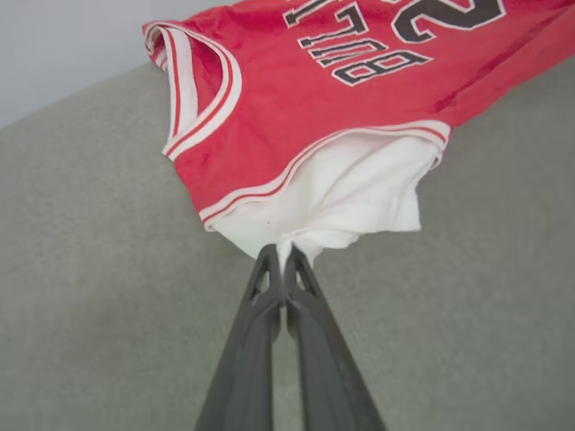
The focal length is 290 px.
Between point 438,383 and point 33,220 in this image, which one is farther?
point 33,220

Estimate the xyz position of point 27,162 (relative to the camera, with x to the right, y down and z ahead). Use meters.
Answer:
(-0.246, -0.050, 0.263)

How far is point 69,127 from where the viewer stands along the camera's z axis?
0.900ft

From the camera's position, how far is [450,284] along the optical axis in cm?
18.4

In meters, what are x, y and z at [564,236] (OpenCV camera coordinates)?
(0.181, 0.014, 0.187)

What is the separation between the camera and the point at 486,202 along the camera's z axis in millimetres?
198

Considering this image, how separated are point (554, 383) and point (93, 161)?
369mm

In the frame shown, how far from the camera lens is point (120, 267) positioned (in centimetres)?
21.0

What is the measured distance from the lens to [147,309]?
0.646ft

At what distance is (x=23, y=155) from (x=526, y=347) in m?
0.429

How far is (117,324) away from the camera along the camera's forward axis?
0.195 metres

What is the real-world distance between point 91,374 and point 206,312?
8.4cm

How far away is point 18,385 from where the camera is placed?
187 millimetres

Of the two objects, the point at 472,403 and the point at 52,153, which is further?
the point at 52,153

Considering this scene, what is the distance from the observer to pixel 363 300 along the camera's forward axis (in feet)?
0.608

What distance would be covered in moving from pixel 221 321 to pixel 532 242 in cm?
20.8
